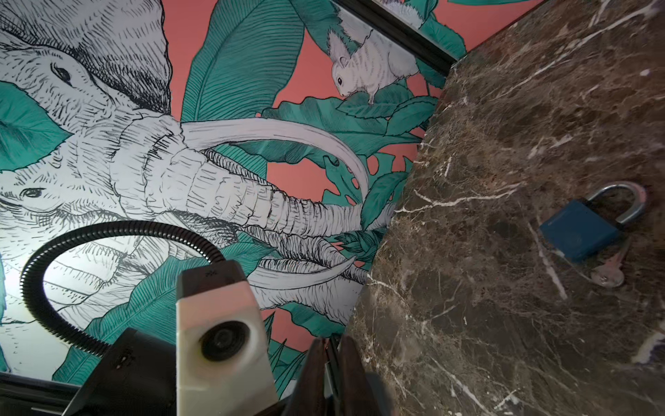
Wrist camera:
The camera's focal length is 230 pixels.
how much further is point (325, 76) than point (459, 231) from the cam
A: 11.8 in
B: 7.8 in
-> B
how much further is point (315, 61) than point (241, 328) from the cam
A: 17.5 in
B: 29.2 in
-> A
From the camera, how far is point (106, 180)?
A: 19.1 in
B: 3.4 in
C: 10.8 in
D: 6.1 in
-> A
